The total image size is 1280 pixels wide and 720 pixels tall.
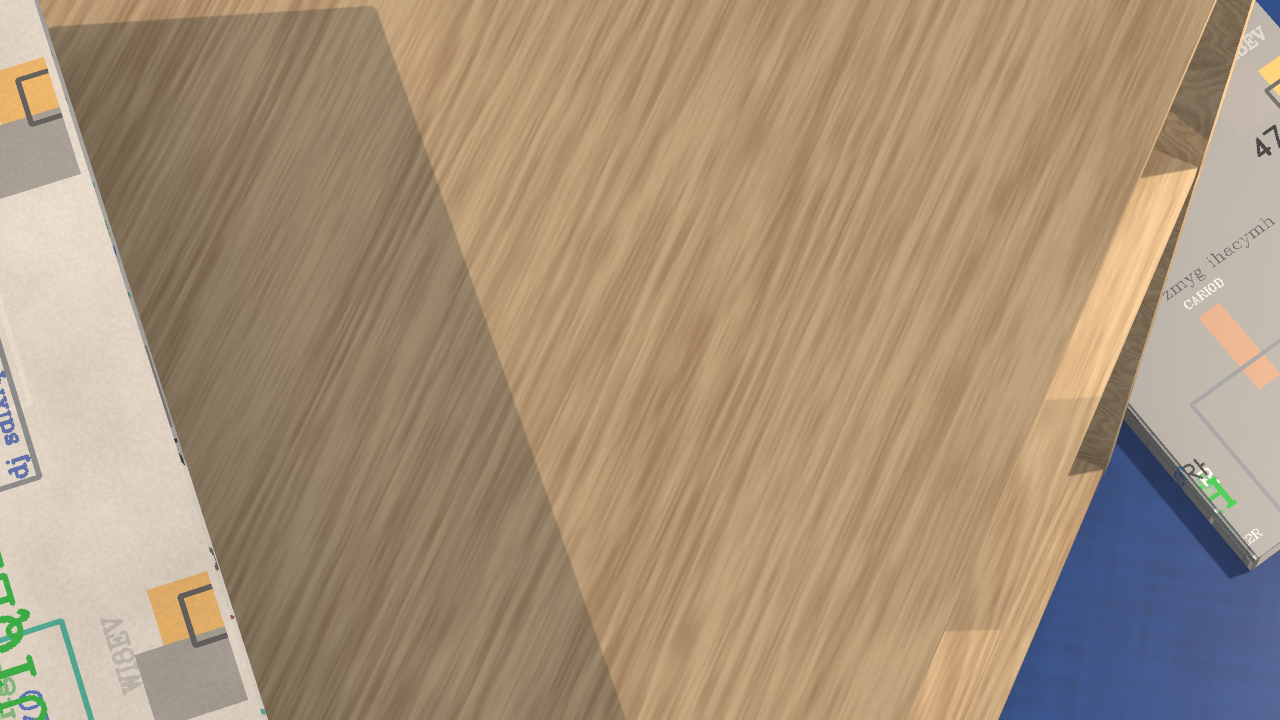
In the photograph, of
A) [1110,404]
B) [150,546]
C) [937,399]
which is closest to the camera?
[150,546]

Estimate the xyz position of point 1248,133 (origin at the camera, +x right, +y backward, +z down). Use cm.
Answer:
(20.2, -135.8, -7.5)

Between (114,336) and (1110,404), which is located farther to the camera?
(1110,404)

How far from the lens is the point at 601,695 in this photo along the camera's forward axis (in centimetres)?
79.0

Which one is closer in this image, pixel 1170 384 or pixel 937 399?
pixel 937 399

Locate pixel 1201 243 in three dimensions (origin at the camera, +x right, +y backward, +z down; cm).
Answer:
(18.4, -134.4, -3.8)

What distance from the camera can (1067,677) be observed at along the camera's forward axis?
1305 millimetres

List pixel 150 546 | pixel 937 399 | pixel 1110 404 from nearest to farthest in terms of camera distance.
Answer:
pixel 150 546
pixel 937 399
pixel 1110 404

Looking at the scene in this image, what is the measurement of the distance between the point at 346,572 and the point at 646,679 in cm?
6.2

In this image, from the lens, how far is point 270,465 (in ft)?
2.646

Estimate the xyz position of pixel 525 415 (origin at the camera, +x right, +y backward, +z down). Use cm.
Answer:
(-2.3, -81.0, 1.1)

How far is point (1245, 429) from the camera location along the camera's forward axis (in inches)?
52.03

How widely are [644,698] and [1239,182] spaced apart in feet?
1.997

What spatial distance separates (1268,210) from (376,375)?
23.50 inches

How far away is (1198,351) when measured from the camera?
1331 mm

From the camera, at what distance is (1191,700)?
1.302 meters

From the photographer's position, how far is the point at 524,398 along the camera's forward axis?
0.811 m

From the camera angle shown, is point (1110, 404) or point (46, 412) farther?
point (1110, 404)

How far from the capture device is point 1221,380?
1.327m

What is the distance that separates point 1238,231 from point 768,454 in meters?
0.569

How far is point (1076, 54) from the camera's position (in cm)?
83.8

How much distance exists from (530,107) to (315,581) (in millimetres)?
109

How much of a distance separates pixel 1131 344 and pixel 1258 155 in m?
0.159
